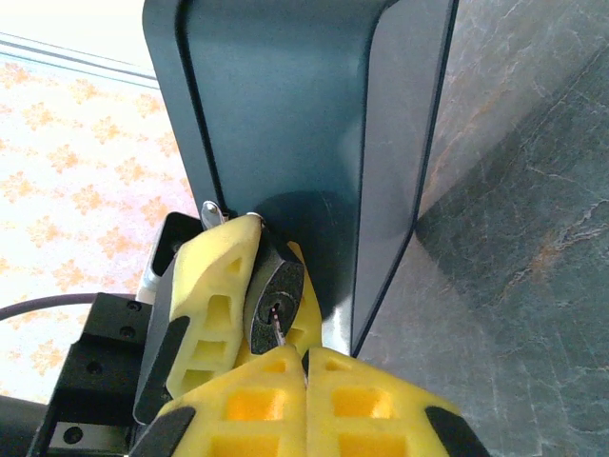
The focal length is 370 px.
Question: Would you say the tiny dark padlock at <279, 297> sits under 240 millimetres away from the camera? (Y/N)
Answer: Y

Question: what is distance of the key at <277, 331> to the camera
Answer: Looks like 115 millimetres.

Question: Give the depth of the surface at <422, 310> relative to the camera.
Answer: The surface at <422, 310> sits about 241 millimetres away.

Question: Range to the surface at <580, 320>?
Answer: The depth is 135 millimetres.

